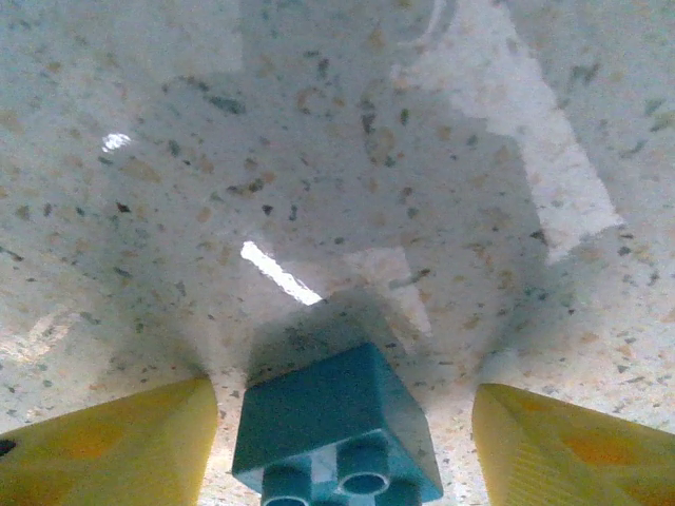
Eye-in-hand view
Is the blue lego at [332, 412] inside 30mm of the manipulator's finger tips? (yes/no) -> Yes.
